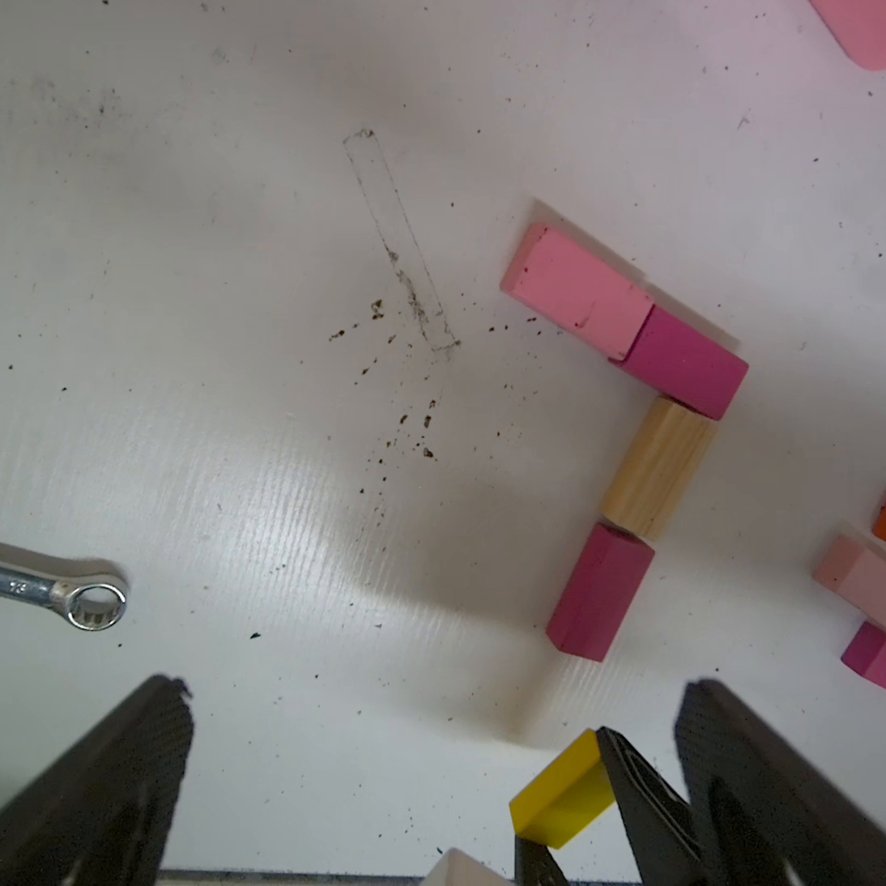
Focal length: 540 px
(1) Tell me if the wood block at (675, 435) would slide into a 0.6 inches opening without touching the sides. Yes or no?
Solution: No
(2) Based on this photo, what's the distance between the magenta block at (679, 361) and the yellow block at (566, 796)? A rough figure will do. Write numbers in words.
Solution: Seven inches
(3) Give the depth of the magenta block at (679, 361) relative to the camera. A rough figure will do. Write numbers in words.
Solution: Nine inches
(4) I need the actual distance from the wood block at (675, 435) to the pink block at (561, 280), not the on-screen one. A rough figure will do. Write numbers in words.
Solution: Four inches
